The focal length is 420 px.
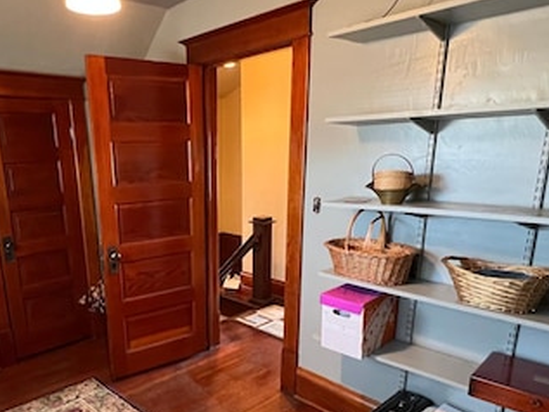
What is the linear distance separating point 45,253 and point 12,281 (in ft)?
1.03

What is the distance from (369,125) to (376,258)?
2.23 ft

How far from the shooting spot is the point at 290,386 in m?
2.55

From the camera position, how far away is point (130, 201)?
259cm

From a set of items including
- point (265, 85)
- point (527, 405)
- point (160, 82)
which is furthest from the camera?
point (265, 85)

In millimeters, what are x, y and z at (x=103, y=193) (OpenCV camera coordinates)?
(-1075, -71, 2483)

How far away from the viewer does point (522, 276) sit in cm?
174

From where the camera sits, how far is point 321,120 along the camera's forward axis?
2333mm

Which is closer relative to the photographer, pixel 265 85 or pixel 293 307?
pixel 293 307

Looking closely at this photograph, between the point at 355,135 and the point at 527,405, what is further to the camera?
the point at 355,135

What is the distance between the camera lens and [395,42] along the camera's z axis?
2106mm

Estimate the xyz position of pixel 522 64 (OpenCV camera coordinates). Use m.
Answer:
(0.86, -0.48, 1.80)

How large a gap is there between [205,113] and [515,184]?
6.17 feet

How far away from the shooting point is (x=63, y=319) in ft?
10.1

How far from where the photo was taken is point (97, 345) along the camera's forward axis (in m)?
3.13

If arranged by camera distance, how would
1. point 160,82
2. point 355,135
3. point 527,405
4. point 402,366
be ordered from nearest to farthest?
point 527,405 → point 402,366 → point 355,135 → point 160,82

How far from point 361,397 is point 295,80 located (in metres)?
1.75

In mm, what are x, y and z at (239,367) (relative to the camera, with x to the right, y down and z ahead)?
(-265, 1174, 2867)

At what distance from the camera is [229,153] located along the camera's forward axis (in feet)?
16.2

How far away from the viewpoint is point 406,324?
6.91 ft

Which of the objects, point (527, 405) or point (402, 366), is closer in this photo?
point (527, 405)

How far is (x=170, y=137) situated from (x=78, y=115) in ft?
3.01

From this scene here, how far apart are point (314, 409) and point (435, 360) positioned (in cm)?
85
